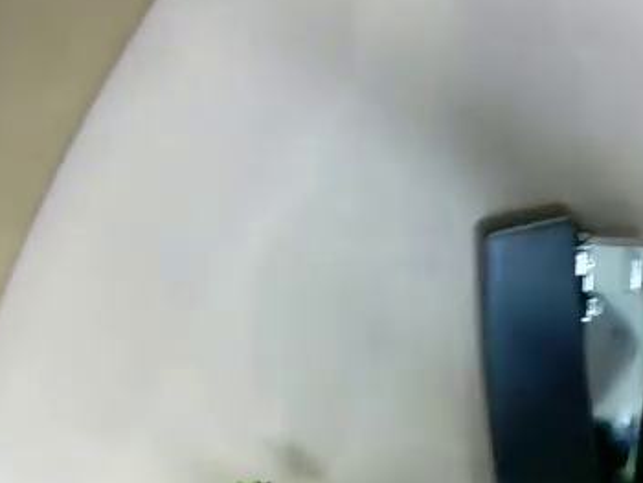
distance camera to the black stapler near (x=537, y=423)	11.8 cm
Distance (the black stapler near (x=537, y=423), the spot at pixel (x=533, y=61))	7.6 cm
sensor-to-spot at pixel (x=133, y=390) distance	16.5 cm
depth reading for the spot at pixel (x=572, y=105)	13.4 cm
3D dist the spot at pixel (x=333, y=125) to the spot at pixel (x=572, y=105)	5.2 cm
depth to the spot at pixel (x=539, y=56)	13.5 cm
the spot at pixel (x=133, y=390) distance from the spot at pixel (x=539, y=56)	12.6 cm
